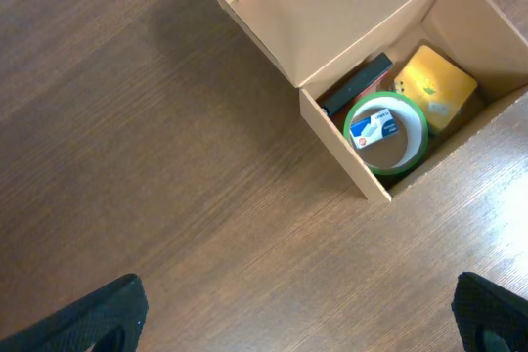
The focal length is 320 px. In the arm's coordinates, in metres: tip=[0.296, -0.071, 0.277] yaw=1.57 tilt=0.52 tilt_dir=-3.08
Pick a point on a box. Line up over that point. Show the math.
Box: at (317, 35)
Going straight down, the gripper lands at: (311, 219)
Error right in the image ≈ 0.004 m
Error up in the image ≈ 0.178 m
Image right, in the arm's axes = (cos(yaw), sin(yaw)) = (cos(1.57), sin(1.57)) = (0.001, 1.000)
Image up, in the arm's axes = (-sin(yaw), cos(yaw)) = (-1.000, 0.001)
Move = error right × image right + error up × image up = 0.004 × (0.001, 1.000) + 0.178 × (-1.000, 0.001) = (-0.178, 0.004) m
Target = tip + move = (0.296, -0.071) + (-0.178, 0.004) = (0.118, -0.067) m
Length of the move = √((-0.178)² + 0.004²) = 0.178 m
Lined up before moving (within 0.02 m)? 0.178 ≥ 0.02, so no
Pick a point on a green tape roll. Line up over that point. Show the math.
Green tape roll: at (404, 109)
Going straight down, the gripper lands at: (311, 219)
Error right in the image ≈ 0.100 m
Error up in the image ≈ 0.124 m
Image right, in the arm's axes = (cos(yaw), sin(yaw)) = (cos(1.57), sin(1.57)) = (0.001, 1.000)
Image up, in the arm's axes = (-sin(yaw), cos(yaw)) = (-1.000, 0.001)
Move = error right × image right + error up × image up = 0.100 × (0.001, 1.000) + 0.124 × (-1.000, 0.001) = (-0.124, 0.100) m
Target = tip + move = (0.296, -0.071) + (-0.124, 0.100) = (0.172, 0.029) m
Length of the move = √((-0.124)² + 0.100²) = 0.159 m
Lined up before moving (within 0.02 m)? 0.159 ≥ 0.02, so no
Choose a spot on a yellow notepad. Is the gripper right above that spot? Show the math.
Yellow notepad: at (432, 82)
Going straight down, the gripper lands at: (311, 219)
Error right in the image ≈ 0.139 m
Error up in the image ≈ 0.161 m
Image right, in the arm's axes = (cos(yaw), sin(yaw)) = (cos(1.57), sin(1.57)) = (0.001, 1.000)
Image up, in the arm's axes = (-sin(yaw), cos(yaw)) = (-1.000, 0.001)
Move = error right × image right + error up × image up = 0.139 × (0.001, 1.000) + 0.161 × (-1.000, 0.001) = (-0.161, 0.139) m
Target = tip + move = (0.296, -0.071) + (-0.161, 0.139) = (0.135, 0.068) m
Length of the move = √((-0.161)² + 0.139²) = 0.213 m
Lined up (within 0.02 m)? 0.213 ≥ 0.02, so no
